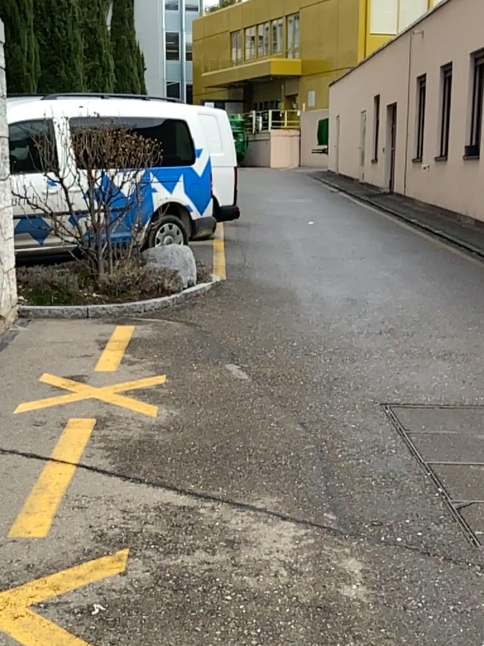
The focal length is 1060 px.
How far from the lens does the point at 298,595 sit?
3592 mm

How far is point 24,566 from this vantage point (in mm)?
3775

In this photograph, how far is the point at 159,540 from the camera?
13.2 ft

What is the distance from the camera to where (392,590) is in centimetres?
366

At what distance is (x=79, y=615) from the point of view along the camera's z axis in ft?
11.0
